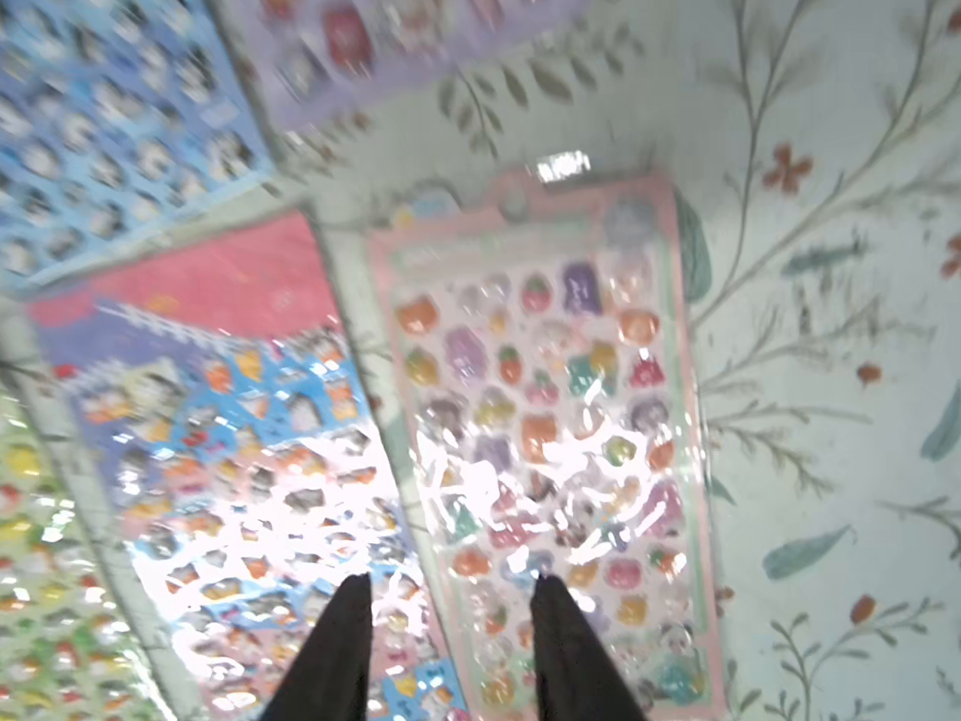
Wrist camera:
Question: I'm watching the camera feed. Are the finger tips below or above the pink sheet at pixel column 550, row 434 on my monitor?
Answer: Below.

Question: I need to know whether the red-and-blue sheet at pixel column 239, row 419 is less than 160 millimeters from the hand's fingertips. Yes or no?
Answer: Yes.

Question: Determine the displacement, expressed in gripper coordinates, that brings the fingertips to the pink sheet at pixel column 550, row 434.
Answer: 30 millimeters right, 24 millimeters down, 76 millimeters forward.

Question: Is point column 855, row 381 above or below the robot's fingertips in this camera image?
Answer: Above.

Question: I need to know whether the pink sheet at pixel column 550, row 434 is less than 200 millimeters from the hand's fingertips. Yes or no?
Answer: Yes.

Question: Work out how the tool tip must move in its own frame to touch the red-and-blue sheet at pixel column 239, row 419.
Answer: 75 millimeters left, 20 millimeters down, 78 millimeters forward.

